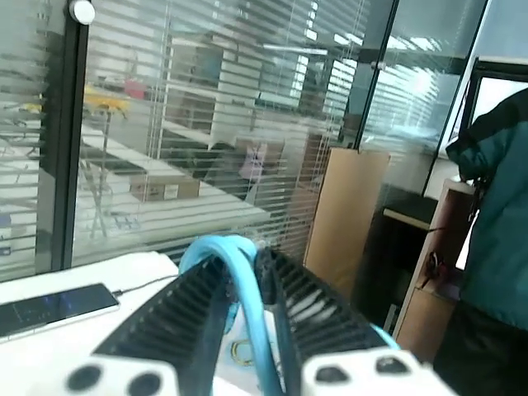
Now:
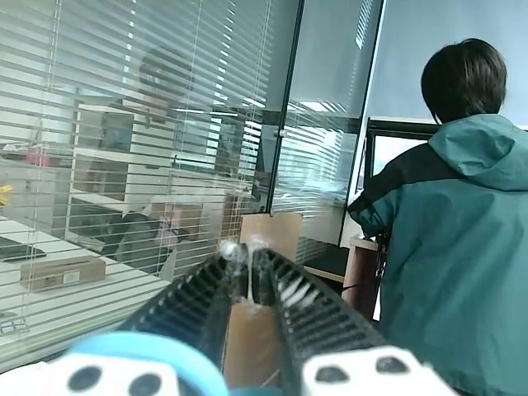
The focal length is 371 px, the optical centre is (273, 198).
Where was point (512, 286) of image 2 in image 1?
out of view
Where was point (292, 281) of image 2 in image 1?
on the gripper
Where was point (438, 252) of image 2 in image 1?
out of view
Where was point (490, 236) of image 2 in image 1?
out of view
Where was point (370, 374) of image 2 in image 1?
on the gripper
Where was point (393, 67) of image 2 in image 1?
out of view
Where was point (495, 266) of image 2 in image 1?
out of view
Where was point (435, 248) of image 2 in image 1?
out of view
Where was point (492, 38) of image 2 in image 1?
out of view
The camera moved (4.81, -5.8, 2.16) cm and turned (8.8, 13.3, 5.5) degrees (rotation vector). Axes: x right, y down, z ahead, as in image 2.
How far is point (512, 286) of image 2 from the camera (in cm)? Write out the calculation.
Match in image 1: out of view, so can't triangulate
Depth ≈ 78.2 cm
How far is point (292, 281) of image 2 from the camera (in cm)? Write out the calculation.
Match in image 1: it moves with the camera, so can't triangulate
Depth ≈ 11.3 cm
